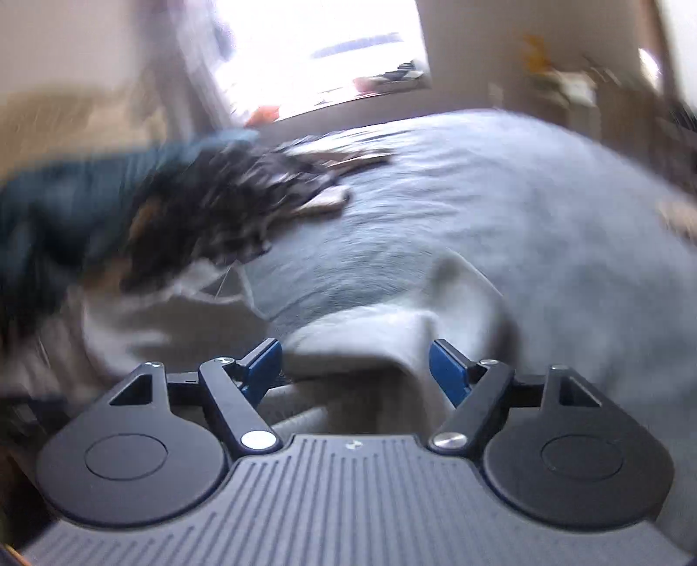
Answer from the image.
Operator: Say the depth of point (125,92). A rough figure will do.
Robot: 1.4 m
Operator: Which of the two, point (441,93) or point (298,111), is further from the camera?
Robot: Point (298,111)
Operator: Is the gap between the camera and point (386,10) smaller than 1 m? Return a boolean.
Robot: False
